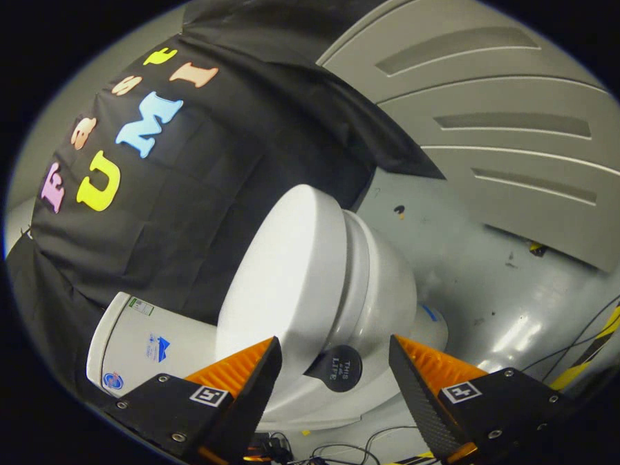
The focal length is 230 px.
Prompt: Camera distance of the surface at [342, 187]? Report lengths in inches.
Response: About 42.3 inches from the camera.

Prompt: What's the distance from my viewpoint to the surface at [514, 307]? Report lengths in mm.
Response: About 262 millimetres.

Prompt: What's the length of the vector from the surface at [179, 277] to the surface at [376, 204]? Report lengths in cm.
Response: About 99.8 centimetres, straight-line.

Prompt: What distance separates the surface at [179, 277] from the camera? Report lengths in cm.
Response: 98.4 centimetres.

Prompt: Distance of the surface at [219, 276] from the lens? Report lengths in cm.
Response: About 103.5 centimetres from the camera.

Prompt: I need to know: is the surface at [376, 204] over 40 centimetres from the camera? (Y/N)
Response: Y

